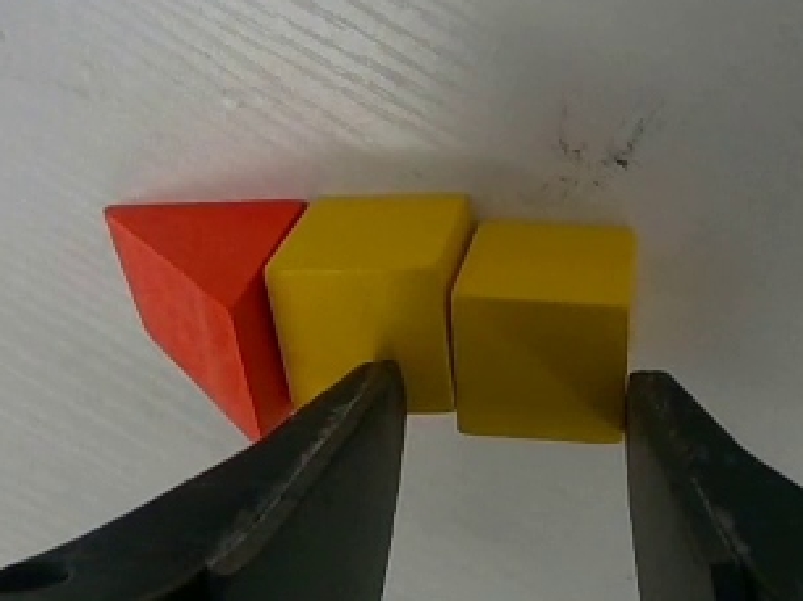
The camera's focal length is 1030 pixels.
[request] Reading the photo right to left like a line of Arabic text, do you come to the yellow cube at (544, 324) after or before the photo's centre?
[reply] Before
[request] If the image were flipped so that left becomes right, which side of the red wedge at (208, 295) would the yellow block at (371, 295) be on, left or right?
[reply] Left
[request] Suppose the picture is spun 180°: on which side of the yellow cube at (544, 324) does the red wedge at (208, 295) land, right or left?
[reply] Right
